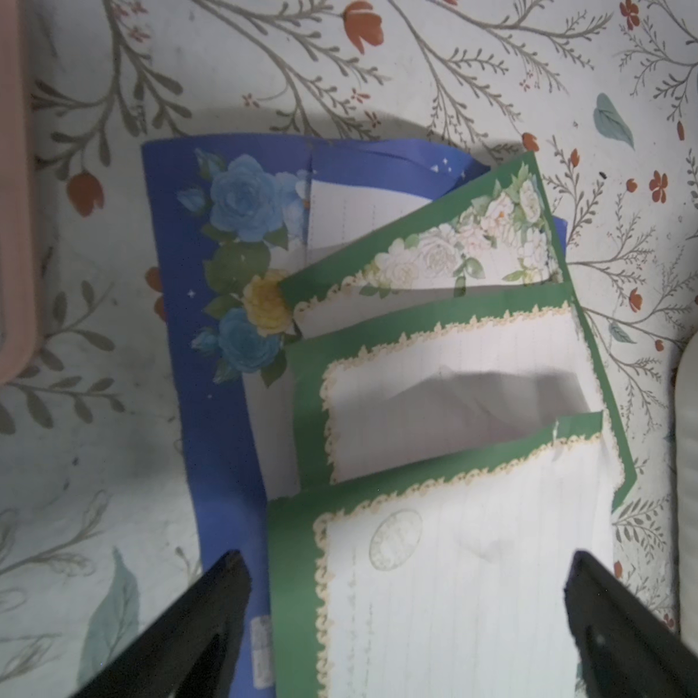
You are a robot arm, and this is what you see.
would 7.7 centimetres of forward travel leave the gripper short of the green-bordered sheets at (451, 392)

no

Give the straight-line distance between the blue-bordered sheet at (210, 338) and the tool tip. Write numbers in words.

eight centimetres

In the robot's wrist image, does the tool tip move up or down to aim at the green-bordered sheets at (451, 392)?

up

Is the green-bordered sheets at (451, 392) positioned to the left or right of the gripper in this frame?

right

